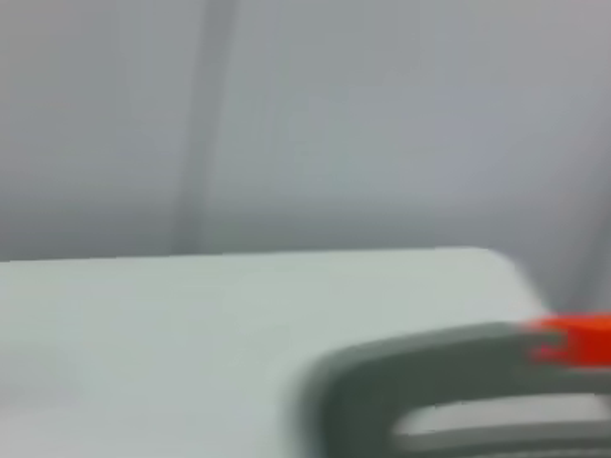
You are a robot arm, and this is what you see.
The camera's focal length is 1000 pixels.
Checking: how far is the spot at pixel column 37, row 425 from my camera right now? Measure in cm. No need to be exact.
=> 60 cm or so.
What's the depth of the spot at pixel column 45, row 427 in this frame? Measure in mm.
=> Somewhere near 598 mm.
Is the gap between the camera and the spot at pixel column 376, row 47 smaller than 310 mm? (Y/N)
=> N.
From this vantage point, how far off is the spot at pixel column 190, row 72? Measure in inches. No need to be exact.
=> The camera is 28 in from the spot at pixel column 190, row 72.
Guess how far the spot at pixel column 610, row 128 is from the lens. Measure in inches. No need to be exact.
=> It's about 32 in away.
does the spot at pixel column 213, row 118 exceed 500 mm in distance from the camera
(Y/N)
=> Y.
